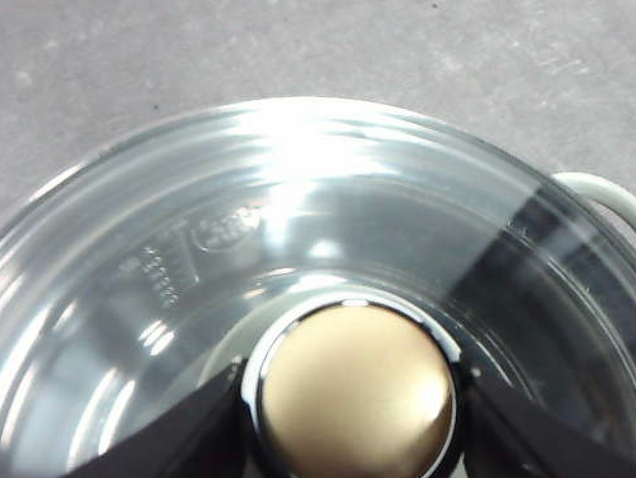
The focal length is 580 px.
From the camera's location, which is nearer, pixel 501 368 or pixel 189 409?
pixel 189 409

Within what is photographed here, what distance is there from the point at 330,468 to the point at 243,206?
13.2 centimetres

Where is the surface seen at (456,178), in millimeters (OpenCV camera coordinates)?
(52, -23, 214)

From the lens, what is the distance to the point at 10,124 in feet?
1.241

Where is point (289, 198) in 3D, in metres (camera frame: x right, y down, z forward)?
(-0.011, -0.015, 0.219)

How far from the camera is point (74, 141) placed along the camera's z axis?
37.3cm

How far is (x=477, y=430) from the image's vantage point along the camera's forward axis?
104 mm

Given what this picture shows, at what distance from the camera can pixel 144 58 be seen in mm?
407

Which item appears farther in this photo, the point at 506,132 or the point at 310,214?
the point at 506,132

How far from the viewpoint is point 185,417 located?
10.0cm

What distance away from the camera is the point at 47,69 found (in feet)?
1.308

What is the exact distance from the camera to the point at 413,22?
0.433m

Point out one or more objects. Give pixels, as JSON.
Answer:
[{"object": "glass lid", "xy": [127, 281]}]

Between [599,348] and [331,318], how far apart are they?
13.0 cm

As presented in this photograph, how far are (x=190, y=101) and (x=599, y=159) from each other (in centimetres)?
27.4

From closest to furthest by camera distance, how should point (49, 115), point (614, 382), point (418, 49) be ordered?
1. point (614, 382)
2. point (49, 115)
3. point (418, 49)

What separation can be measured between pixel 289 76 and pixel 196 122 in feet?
0.667

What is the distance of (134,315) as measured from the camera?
0.213m
